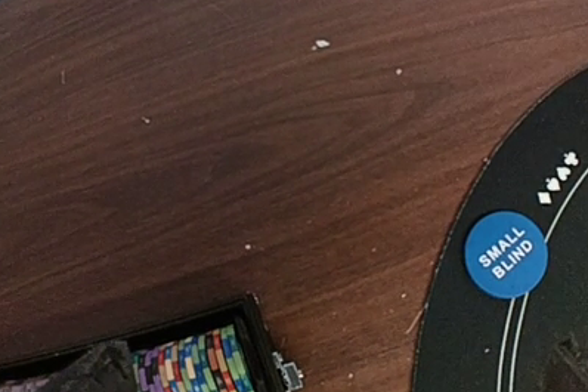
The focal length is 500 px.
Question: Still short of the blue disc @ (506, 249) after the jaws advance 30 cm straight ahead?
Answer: No

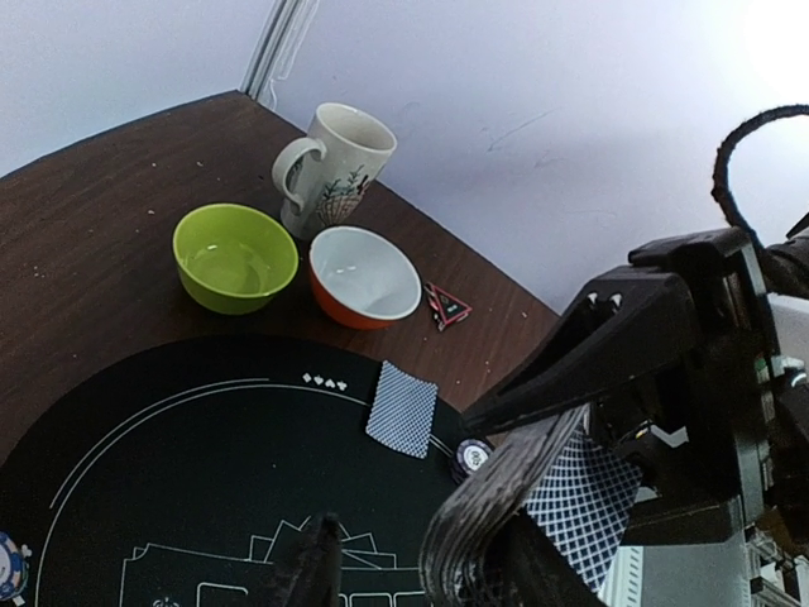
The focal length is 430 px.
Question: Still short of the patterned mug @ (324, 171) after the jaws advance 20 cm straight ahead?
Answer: Yes

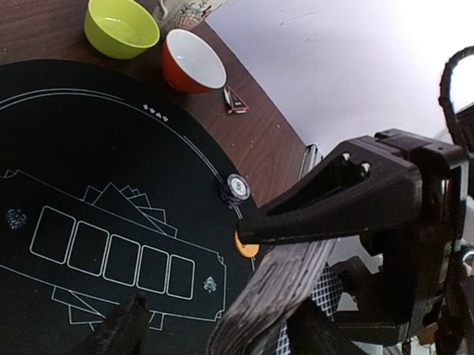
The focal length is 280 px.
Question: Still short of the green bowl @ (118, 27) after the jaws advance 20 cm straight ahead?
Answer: Yes

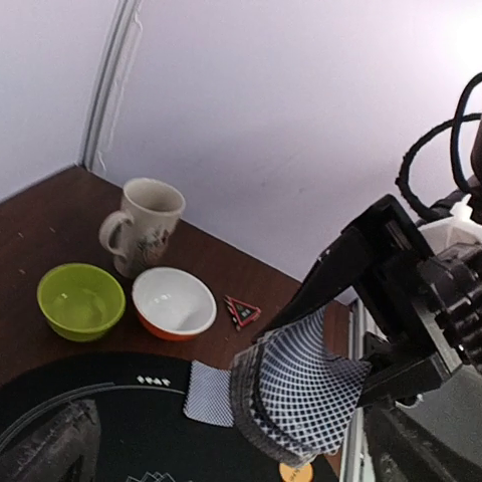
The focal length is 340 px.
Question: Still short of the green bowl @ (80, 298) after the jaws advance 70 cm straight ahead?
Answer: No

